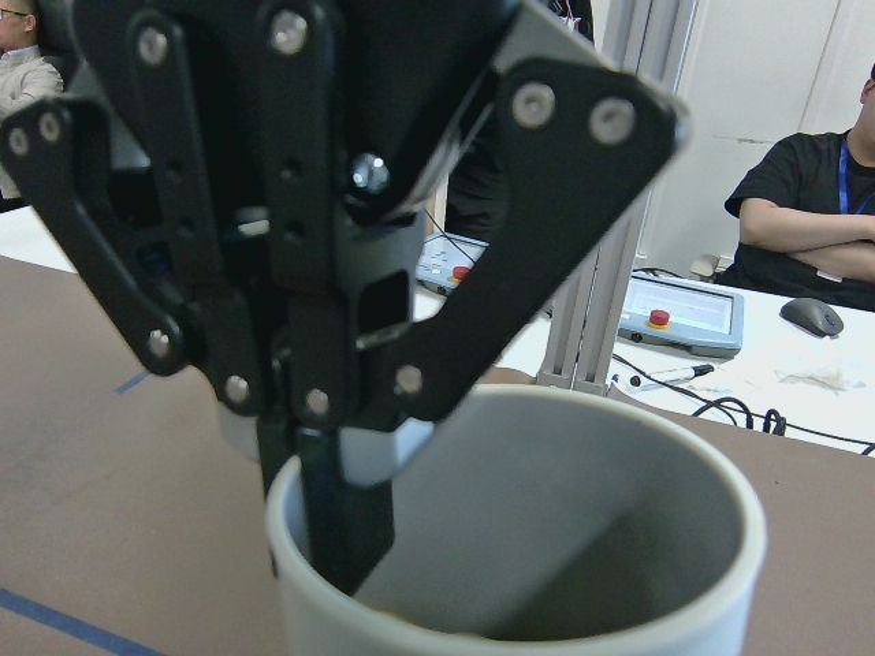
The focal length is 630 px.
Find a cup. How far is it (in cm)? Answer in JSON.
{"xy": [569, 525], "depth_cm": 15.4}
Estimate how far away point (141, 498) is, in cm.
47.0
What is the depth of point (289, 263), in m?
0.108
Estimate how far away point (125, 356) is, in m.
0.645
